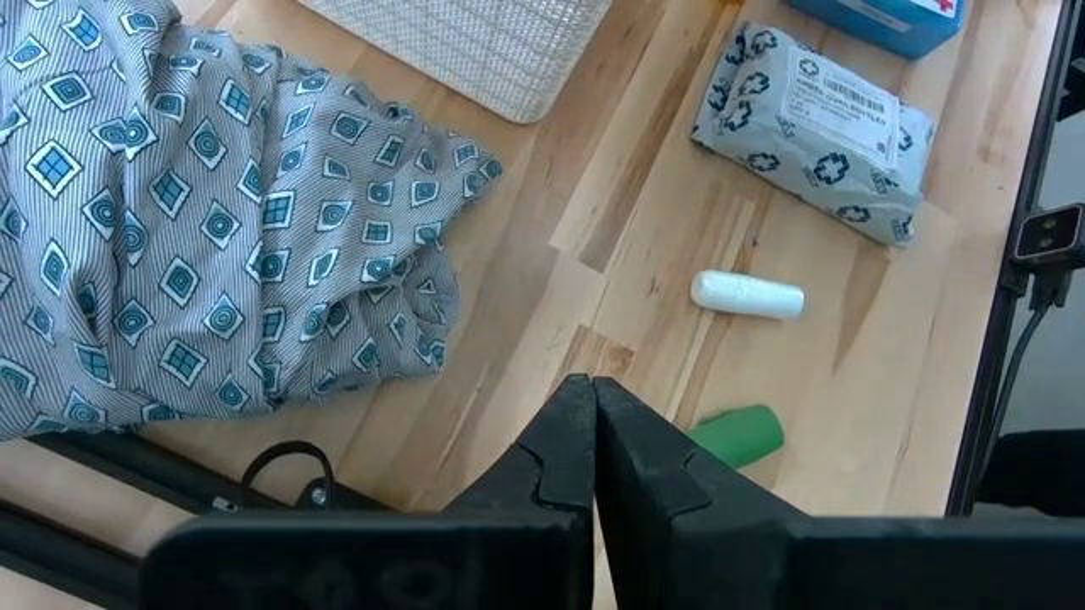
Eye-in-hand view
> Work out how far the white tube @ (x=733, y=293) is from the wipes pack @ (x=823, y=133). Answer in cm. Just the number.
13.8
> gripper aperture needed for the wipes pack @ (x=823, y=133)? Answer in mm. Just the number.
107
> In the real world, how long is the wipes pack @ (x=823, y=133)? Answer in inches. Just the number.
7.0
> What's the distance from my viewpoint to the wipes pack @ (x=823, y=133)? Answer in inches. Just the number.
15.7
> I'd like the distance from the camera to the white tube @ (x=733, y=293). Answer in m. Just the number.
0.384
